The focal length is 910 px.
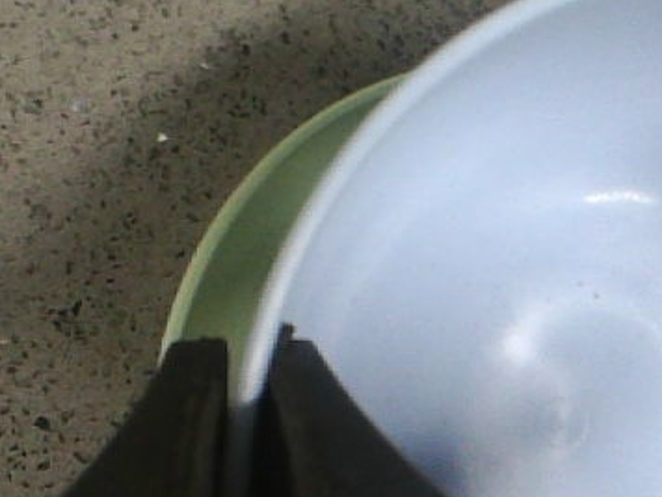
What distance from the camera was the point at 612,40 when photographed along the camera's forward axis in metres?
0.14

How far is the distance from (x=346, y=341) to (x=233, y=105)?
0.09m

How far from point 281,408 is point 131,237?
11.6cm

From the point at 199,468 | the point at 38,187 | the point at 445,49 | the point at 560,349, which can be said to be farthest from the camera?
the point at 38,187

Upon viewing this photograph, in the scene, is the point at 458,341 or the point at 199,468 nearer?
the point at 199,468

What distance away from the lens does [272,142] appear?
21.8 centimetres

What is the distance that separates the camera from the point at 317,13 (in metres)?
0.22

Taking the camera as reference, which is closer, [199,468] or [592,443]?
[199,468]

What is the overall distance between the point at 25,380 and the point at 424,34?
128 millimetres

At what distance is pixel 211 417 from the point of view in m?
0.10

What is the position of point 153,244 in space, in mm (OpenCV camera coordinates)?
(-41, -1, 208)

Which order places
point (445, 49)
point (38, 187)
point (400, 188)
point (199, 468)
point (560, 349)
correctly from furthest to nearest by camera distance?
point (38, 187), point (560, 349), point (400, 188), point (445, 49), point (199, 468)

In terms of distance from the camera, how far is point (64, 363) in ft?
0.66

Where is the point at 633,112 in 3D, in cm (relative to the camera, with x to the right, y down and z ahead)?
(4.9, -2.3, 15.5)

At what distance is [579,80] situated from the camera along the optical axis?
146 millimetres

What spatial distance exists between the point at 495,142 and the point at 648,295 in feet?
0.15

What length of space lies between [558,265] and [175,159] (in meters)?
0.09

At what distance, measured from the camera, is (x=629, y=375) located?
173 millimetres

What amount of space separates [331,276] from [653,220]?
6.2 centimetres

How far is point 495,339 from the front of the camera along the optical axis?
16.6cm

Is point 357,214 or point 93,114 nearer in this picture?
point 357,214

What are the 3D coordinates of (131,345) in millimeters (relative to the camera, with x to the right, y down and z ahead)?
(-45, 22, 205)

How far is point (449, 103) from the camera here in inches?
5.40
